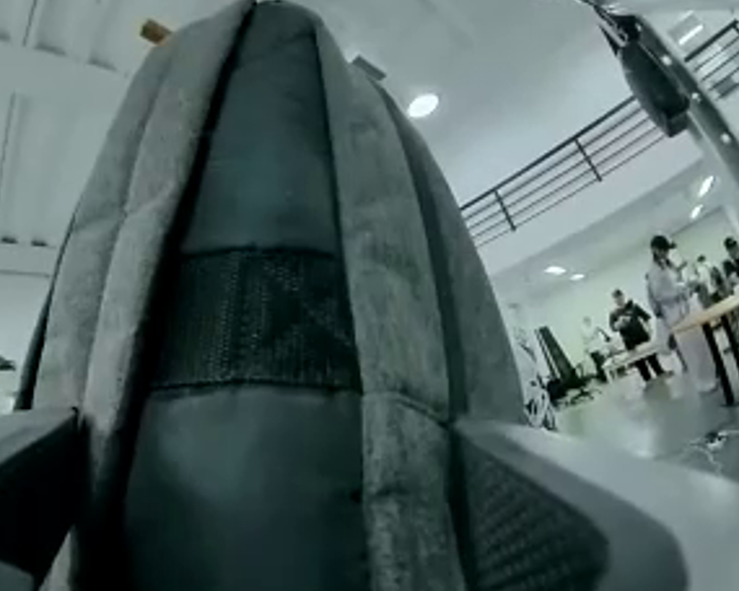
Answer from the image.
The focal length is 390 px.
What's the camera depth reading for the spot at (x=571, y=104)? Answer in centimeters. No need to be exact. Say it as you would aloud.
Five hundred twenty-two centimetres
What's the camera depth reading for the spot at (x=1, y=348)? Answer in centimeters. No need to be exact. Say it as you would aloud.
One hundred ninety-eight centimetres
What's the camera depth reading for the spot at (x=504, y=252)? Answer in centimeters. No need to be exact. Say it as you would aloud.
Six hundred twenty-three centimetres
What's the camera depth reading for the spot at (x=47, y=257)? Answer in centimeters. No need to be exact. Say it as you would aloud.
Two hundred thirty-four centimetres
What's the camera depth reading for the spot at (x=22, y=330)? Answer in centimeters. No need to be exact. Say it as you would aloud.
Two hundred thirteen centimetres
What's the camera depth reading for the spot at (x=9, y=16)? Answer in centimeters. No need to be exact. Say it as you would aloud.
Eighty-one centimetres
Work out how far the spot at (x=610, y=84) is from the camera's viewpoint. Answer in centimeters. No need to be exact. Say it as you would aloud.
Four hundred eighty-six centimetres
